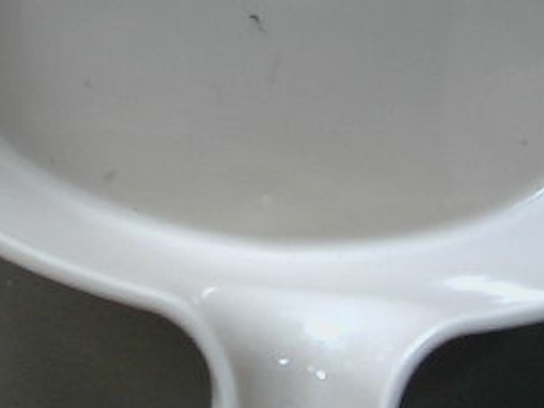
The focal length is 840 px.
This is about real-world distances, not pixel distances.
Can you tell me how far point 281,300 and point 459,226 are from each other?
0.066 m

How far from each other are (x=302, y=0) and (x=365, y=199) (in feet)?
0.173

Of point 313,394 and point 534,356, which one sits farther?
point 534,356

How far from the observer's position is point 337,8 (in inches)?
8.42

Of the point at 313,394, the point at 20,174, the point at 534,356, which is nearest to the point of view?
the point at 313,394

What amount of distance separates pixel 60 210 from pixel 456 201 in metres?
0.098

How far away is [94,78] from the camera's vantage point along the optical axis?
202mm

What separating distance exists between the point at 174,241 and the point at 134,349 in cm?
2.8

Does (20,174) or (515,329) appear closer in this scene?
(20,174)

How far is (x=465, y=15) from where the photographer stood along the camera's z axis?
220mm

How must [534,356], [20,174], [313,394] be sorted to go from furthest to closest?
1. [534,356]
2. [20,174]
3. [313,394]

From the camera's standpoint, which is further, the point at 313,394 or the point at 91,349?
the point at 91,349

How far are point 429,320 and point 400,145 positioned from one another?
0.190ft

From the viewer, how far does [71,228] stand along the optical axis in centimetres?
18.9

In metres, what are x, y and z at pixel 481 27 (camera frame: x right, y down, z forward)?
(0.054, -0.046, 0.220)

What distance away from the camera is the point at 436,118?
0.709 feet

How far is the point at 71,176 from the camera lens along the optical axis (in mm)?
199

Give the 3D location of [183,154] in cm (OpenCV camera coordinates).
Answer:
(-2.2, -1.2, 20.4)

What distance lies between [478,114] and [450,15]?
1.05 inches

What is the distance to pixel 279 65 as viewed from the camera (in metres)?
0.210

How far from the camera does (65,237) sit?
0.185 meters

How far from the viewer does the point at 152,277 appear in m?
0.175

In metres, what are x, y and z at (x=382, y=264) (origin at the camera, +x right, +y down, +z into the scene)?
(0.025, 0.014, 0.201)
